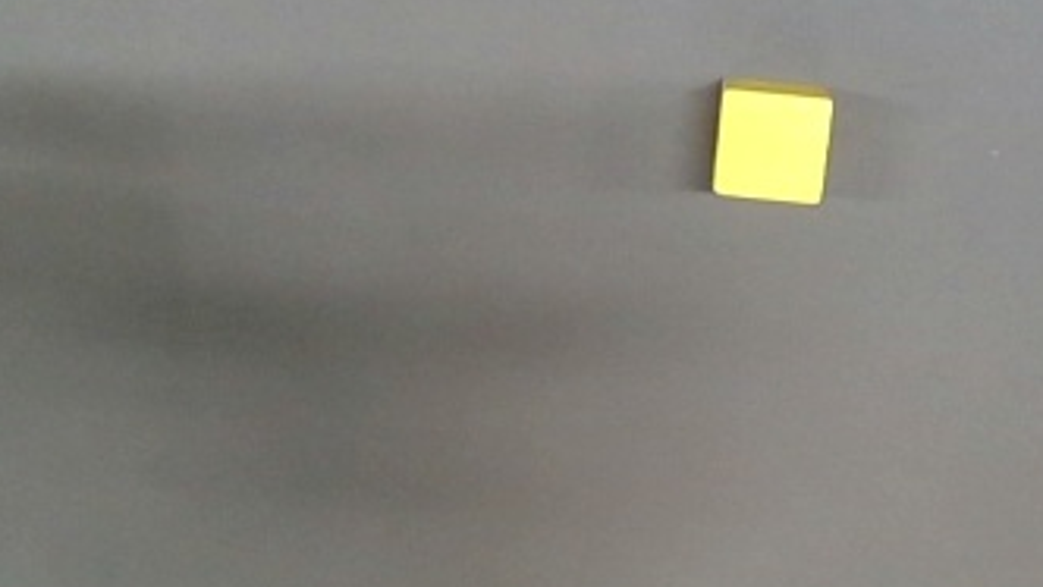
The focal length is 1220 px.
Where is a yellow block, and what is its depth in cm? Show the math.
Pixel: (768, 123)
Edge pixels: (767, 197), (779, 82)
Span in pixels = √((779 - 767)² + (197 - 82)²) = 116 px
True span ≈ 5.2 cm
Distance from the camera = focal length × true span / span in pixels = 1220 × 5.2 / 116 = 54.7 cm
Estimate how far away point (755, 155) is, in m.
0.550
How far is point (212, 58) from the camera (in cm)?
59.3
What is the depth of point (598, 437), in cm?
63.2
